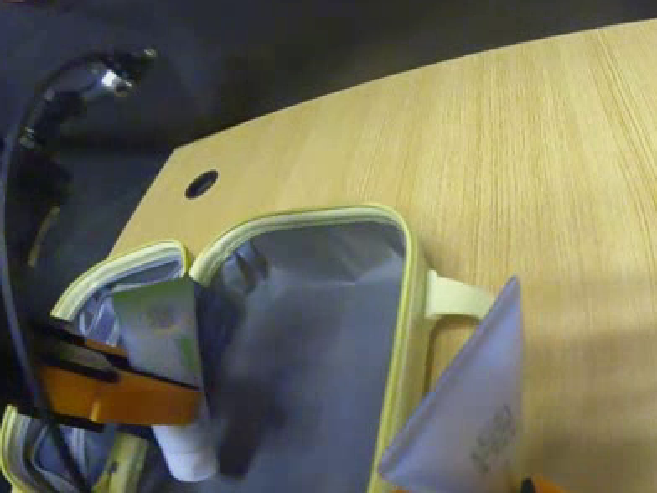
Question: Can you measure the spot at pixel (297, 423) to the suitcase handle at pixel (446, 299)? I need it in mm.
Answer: Measured in 3D, the distance from the spot at pixel (297, 423) to the suitcase handle at pixel (446, 299) is 145 millimeters.

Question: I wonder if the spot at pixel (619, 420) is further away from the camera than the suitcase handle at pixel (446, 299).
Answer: no

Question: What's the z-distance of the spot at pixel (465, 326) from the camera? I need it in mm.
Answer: The z-distance from the camera to the spot at pixel (465, 326) is 357 millimeters.

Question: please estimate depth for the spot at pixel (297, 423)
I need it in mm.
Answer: The spot at pixel (297, 423) sits 364 millimeters from the camera.

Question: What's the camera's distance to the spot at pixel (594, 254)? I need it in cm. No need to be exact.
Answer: The spot at pixel (594, 254) appears at a camera distance of 35 centimeters.

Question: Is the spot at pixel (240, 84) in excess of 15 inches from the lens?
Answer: yes

